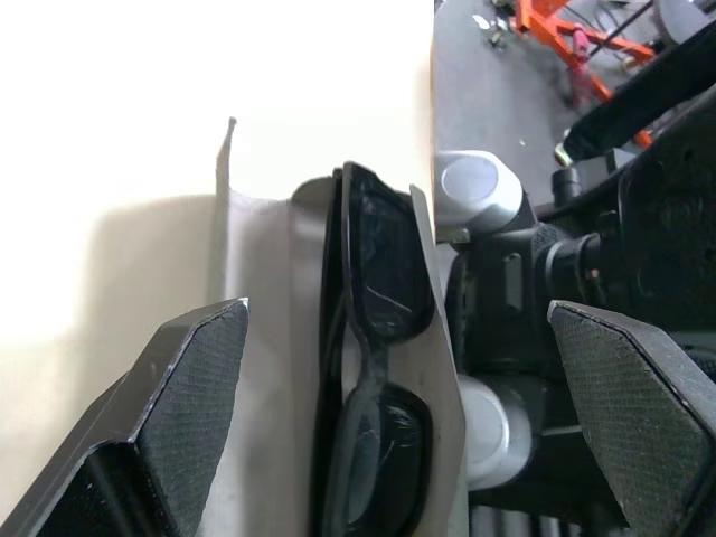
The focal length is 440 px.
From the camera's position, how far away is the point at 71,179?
14.6cm

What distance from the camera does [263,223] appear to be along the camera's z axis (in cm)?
17.7

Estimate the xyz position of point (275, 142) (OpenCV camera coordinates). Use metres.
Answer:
(-0.035, -0.058, 0.193)

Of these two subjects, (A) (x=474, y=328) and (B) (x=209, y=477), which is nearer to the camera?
(B) (x=209, y=477)

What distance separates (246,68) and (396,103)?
86 mm

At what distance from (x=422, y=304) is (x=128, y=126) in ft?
0.420

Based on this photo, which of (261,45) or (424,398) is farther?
(261,45)

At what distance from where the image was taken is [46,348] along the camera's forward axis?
0.129m

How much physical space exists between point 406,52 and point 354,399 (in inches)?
8.49

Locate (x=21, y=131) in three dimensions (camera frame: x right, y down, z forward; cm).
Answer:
(-11.0, -4.7, 14.3)

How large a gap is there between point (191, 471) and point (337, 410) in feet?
0.245

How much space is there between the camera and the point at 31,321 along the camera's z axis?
0.129 metres

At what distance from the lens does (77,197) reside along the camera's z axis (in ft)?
0.478

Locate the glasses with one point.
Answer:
(374, 369)

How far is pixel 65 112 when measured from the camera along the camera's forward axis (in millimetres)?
152

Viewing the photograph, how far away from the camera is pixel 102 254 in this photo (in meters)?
0.144

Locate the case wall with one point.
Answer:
(262, 336)

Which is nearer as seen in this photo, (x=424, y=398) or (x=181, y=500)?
(x=181, y=500)

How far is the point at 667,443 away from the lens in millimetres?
65
